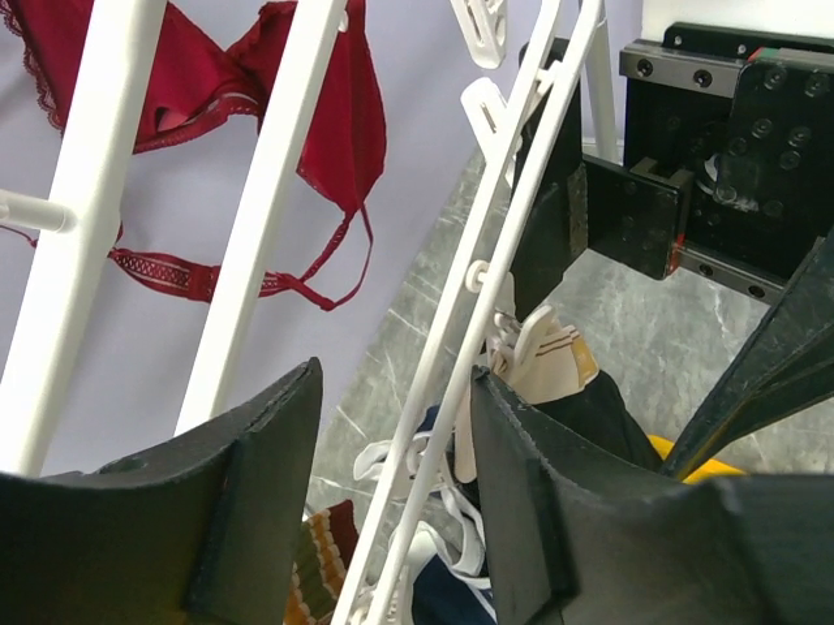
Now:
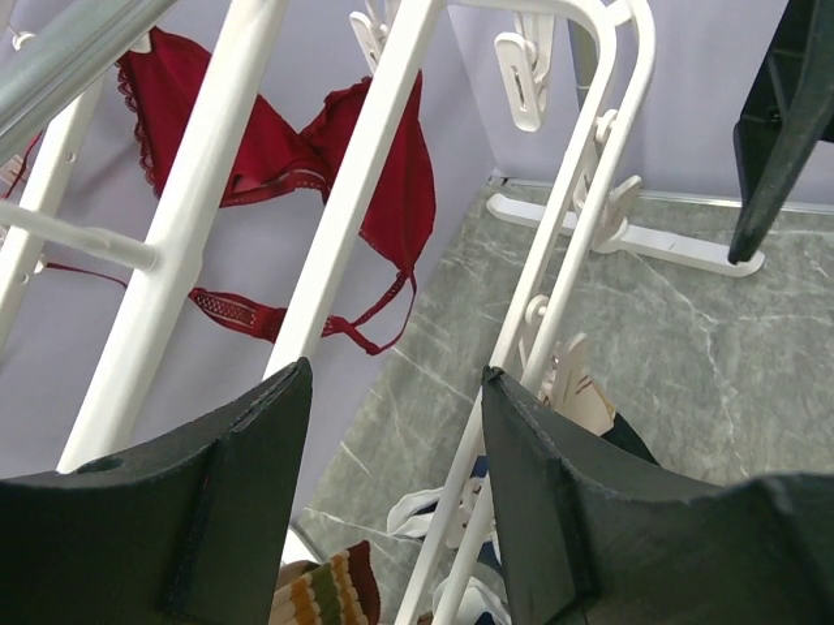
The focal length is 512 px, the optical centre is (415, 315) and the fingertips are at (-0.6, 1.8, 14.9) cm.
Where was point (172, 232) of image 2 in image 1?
[81, 187]
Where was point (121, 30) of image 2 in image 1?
out of view
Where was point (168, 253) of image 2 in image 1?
[79, 211]
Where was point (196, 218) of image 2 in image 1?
[106, 169]
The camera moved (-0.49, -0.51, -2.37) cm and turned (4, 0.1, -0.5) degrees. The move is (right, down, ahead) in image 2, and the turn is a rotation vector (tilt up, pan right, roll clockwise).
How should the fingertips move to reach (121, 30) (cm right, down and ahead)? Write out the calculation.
Same point in image 1: out of view, so can't triangulate
Depth by eye ≈ 18.9 cm
Right of the camera ≈ -11.0 cm
Down from the camera ≈ -10.7 cm
Offset = (right, down, depth) - fingertips = (-11.0, -10.7, 18.9) - (-0.6, 1.8, 14.9) = (-10.4, -12.5, 4.0) cm
Between the fingers? no
